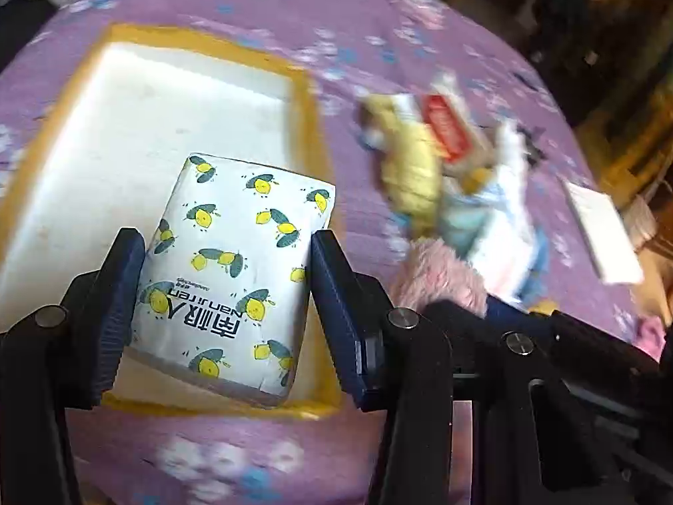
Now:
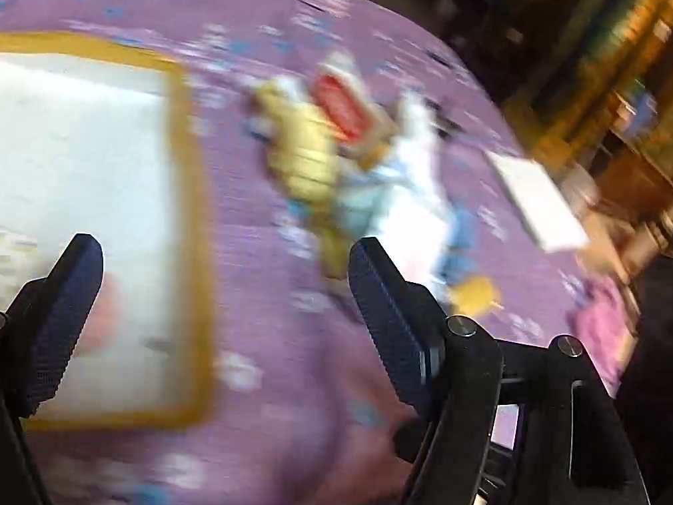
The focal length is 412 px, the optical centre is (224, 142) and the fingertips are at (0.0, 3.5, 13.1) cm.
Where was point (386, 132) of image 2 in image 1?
[489, 158]
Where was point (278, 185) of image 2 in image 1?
[388, 197]
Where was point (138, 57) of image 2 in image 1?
[260, 59]
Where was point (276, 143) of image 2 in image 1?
[390, 157]
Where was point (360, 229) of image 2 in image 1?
[464, 249]
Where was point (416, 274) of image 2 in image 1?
[500, 294]
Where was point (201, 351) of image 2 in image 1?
[318, 349]
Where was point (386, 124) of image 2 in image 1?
[488, 149]
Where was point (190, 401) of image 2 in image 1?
[306, 393]
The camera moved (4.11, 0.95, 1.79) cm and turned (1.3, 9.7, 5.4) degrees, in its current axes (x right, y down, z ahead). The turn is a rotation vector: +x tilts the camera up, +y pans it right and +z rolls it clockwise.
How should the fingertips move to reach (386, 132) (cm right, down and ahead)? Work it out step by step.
In image 1: (489, 158)
Lens distortion: too large to triangulate
Estimated depth ≈ 35.0 cm
Right of the camera ≈ 14.6 cm
Down from the camera ≈ -0.9 cm
Offset = (right, down, depth) - fingertips = (14.6, -0.9, 35.0) - (0.0, 3.5, 13.1) = (14.6, -4.4, 21.9) cm
Is that point where the fingertips would close? no
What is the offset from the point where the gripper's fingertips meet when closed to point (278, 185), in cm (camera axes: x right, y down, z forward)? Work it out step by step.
In image 1: (388, 197)
Lens distortion: too large to triangulate
Estimated depth ≈ 34.1 cm
Right of the camera = (x - centre x) · depth / focal length = (278 - 224) · 34.1 / 412 = 4.5 cm
Down from the camera = (y - centre y) · depth / focal length = (185 - 142) · 34.1 / 412 = 3.6 cm
Offset = (right, down, depth) - fingertips = (4.5, 3.6, 34.1) - (0.0, 3.5, 13.1) = (4.5, 0.1, 21.0) cm
Is that point where the fingertips would close? no
